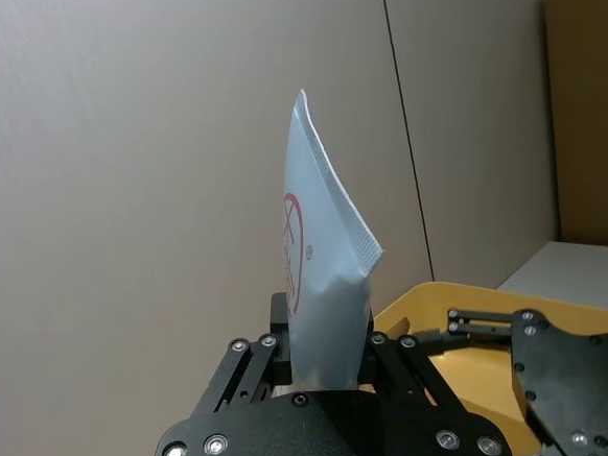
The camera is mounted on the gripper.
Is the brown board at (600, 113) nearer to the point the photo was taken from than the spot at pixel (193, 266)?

nope

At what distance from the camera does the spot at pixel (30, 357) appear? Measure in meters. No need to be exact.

about 0.32 m

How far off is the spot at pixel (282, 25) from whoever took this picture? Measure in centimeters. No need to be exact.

about 44 cm

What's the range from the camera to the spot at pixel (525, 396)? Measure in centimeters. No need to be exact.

about 21 cm

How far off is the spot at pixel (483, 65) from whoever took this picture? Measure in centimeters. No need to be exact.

about 69 cm

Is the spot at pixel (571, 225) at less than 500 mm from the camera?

nope

